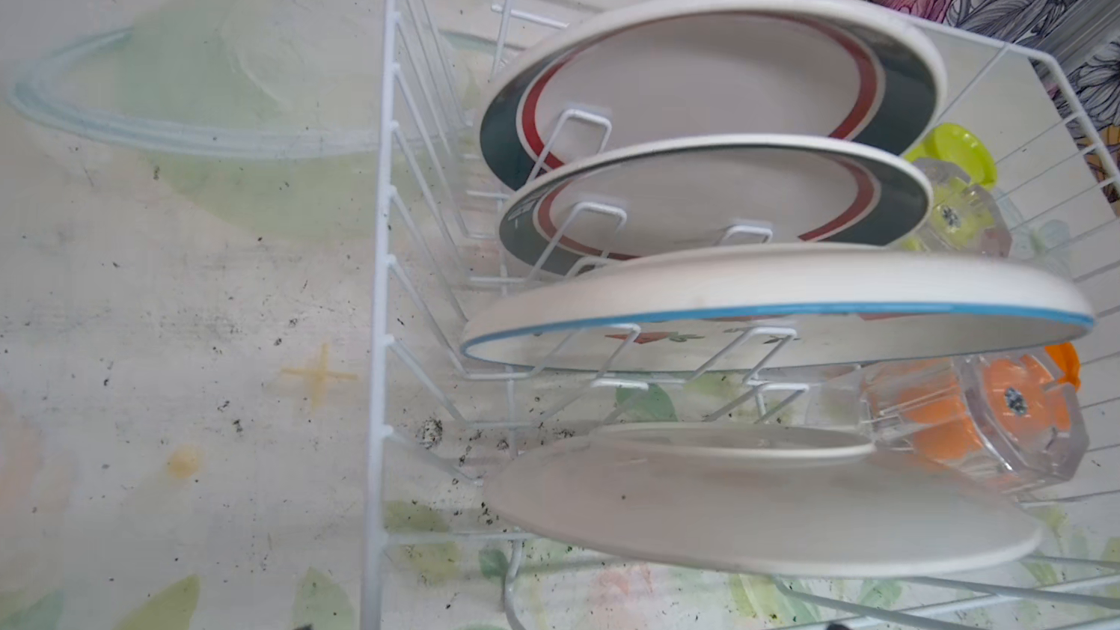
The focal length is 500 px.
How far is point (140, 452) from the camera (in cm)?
21.3
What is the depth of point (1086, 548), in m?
0.361
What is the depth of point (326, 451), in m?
0.235
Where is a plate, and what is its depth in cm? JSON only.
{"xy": [732, 59], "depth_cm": 19.9}
